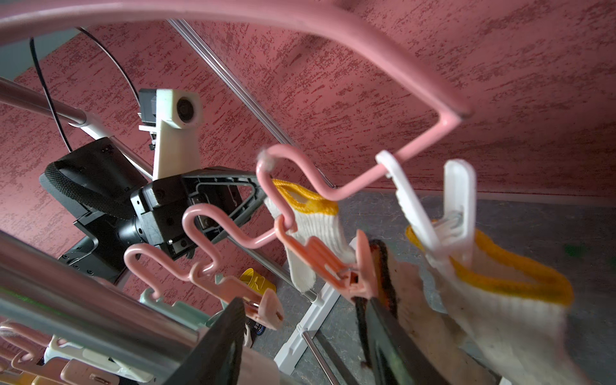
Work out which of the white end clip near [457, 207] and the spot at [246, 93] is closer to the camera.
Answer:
The white end clip near [457, 207]
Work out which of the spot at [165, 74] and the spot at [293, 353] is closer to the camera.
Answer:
The spot at [293, 353]
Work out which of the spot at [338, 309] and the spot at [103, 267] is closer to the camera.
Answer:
The spot at [103, 267]
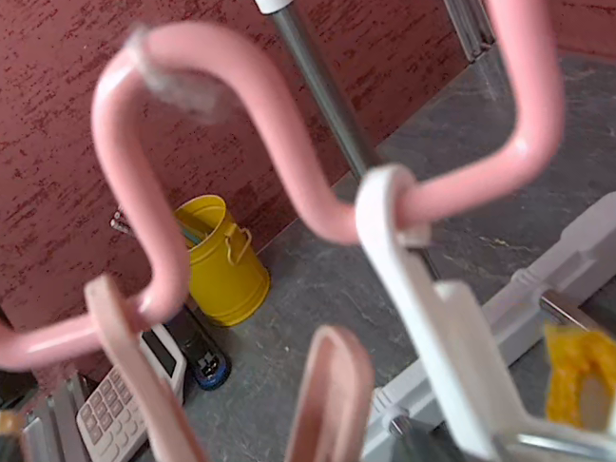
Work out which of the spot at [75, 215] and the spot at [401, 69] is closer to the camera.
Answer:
The spot at [75, 215]
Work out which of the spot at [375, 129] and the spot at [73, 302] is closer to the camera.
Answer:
The spot at [73, 302]
